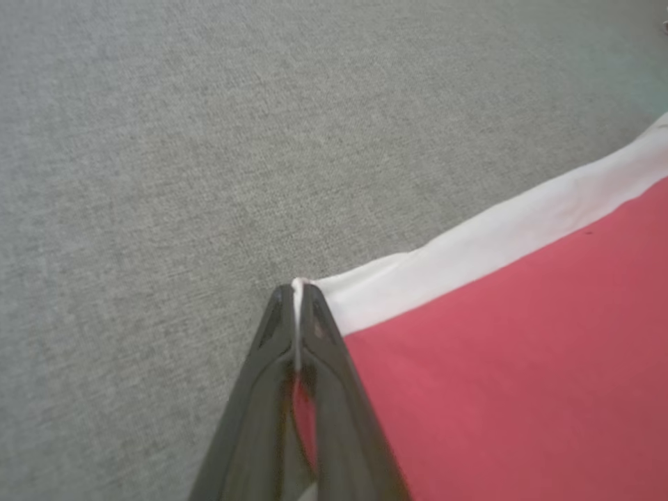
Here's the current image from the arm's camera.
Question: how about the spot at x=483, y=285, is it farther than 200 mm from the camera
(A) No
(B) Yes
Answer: A

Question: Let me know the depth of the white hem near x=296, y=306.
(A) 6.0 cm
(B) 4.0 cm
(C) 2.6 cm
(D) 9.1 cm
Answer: D

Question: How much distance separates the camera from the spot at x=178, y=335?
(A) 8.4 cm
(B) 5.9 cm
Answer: A

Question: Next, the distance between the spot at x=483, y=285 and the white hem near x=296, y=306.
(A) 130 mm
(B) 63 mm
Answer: B

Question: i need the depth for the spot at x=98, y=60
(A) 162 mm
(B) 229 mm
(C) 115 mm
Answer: C

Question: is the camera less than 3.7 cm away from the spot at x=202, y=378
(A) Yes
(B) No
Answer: B

